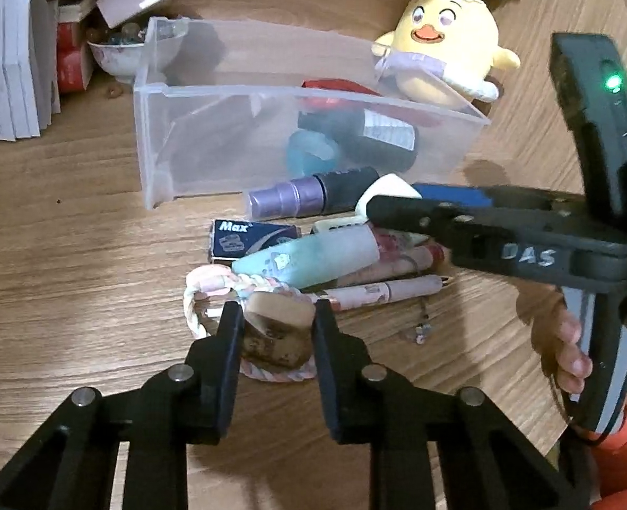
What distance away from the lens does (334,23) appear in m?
0.369

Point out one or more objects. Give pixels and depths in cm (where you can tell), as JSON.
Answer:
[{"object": "beige wooden block", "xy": [279, 334], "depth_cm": 11.6}, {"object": "Max staple box", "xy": [250, 239], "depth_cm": 17.2}, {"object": "bowl", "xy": [130, 50], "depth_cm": 21.3}, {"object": "purple spray bottle", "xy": [311, 196], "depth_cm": 19.1}, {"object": "clear plastic bin", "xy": [173, 135]}, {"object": "yellow chick plush", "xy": [443, 40], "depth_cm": 31.2}]

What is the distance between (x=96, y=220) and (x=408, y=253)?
0.602 ft

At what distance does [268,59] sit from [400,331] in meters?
0.265

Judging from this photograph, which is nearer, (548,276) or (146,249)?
(548,276)

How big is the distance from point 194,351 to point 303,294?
2.76 inches

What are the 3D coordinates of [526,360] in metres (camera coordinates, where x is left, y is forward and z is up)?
(-0.144, 0.177, -0.073)

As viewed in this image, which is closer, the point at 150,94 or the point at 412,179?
the point at 150,94

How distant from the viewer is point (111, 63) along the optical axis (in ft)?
0.727

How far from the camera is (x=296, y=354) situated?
130mm

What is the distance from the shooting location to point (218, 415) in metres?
0.066

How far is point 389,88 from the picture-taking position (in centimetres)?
32.8

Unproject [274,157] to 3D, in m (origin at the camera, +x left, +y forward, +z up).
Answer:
(0.023, 0.186, 0.058)

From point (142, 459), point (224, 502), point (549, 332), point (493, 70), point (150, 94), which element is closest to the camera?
point (142, 459)

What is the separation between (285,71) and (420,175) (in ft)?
0.551

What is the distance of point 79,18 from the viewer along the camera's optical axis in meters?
0.165

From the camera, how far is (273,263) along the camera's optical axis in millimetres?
152

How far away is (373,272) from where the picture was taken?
172mm
